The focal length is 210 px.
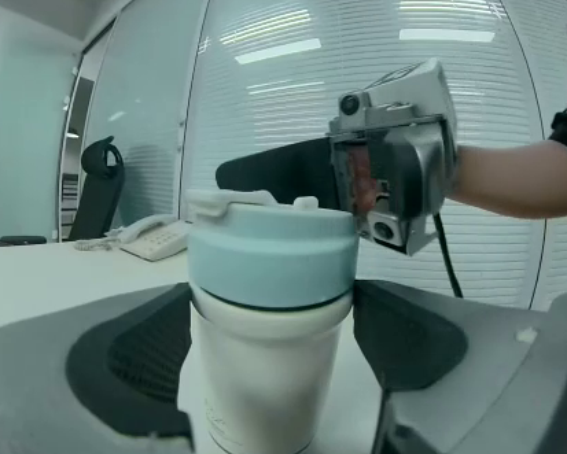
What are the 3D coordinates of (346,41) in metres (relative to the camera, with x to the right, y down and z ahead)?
(0.190, -0.507, 0.427)

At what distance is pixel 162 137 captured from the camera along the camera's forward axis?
0.693 m

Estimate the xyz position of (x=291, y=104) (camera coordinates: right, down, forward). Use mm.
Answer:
(27, -337, 511)

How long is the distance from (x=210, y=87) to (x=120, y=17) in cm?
148.9

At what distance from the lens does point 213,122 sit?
0.601 metres

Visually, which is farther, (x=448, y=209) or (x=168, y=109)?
(x=168, y=109)

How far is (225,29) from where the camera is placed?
534 mm

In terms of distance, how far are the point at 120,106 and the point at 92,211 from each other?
0.613m

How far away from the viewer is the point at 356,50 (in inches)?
16.74

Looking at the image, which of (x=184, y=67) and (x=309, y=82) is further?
(x=184, y=67)

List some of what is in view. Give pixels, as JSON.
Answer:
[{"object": "white travel cup", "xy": [268, 373]}]

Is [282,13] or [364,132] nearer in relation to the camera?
[364,132]

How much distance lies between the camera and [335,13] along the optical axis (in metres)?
0.414

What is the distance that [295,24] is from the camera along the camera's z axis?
0.459m

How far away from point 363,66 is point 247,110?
357mm

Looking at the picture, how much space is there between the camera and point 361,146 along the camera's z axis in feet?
0.497

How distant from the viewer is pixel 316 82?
0.479 meters

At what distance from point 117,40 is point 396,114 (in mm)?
1817
